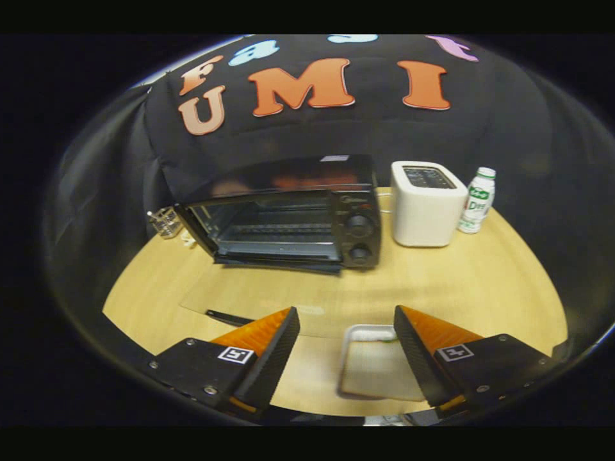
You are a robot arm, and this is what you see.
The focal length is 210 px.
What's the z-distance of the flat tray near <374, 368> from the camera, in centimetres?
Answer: Approximately 22.2 centimetres.
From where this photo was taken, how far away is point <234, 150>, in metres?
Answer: Approximately 0.735 metres.
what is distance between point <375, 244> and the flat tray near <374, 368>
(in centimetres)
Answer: Approximately 21.4 centimetres.
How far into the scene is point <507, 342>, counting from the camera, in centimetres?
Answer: Approximately 5.0 centimetres.
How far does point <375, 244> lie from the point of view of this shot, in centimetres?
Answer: Approximately 30.0 centimetres.
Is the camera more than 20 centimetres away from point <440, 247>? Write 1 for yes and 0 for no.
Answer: 1
